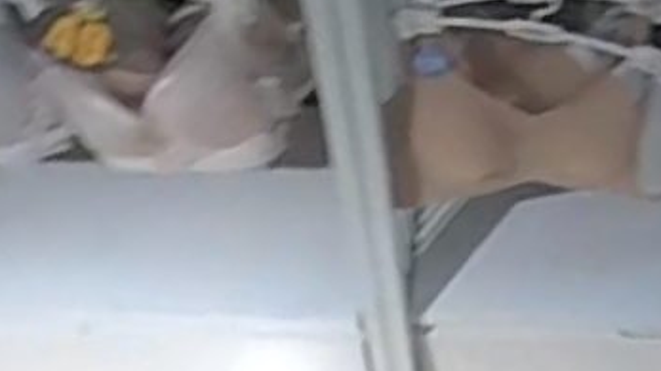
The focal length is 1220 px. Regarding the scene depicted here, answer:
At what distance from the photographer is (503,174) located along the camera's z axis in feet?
4.357

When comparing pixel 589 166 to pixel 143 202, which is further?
pixel 143 202

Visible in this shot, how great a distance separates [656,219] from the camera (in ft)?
4.519

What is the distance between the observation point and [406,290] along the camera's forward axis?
1.448 m

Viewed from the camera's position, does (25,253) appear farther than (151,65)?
Yes

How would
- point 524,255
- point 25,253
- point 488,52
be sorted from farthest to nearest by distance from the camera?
1. point 25,253
2. point 524,255
3. point 488,52

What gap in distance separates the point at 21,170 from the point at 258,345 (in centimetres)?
37.7

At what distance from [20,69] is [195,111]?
20.4 centimetres

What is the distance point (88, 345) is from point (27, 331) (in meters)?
0.079

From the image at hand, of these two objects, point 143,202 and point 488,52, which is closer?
point 488,52

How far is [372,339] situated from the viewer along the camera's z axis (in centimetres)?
148.0

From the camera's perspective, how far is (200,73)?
1.253m

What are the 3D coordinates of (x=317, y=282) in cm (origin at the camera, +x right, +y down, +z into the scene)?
(-1.6, 12.5, 157.0)

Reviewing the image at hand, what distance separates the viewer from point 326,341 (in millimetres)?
1603

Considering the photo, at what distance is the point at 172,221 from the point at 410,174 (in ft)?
1.260

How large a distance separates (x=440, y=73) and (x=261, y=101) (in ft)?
0.637

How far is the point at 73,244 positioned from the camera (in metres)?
1.575

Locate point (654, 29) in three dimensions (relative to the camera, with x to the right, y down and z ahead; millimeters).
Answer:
(312, -151, 1153)

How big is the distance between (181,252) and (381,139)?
17.49 inches

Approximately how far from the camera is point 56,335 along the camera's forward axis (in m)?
1.626

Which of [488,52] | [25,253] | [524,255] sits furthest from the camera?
[25,253]

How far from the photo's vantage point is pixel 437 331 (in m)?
1.472

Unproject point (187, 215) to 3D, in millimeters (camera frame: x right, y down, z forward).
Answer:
(-180, 39, 1561)
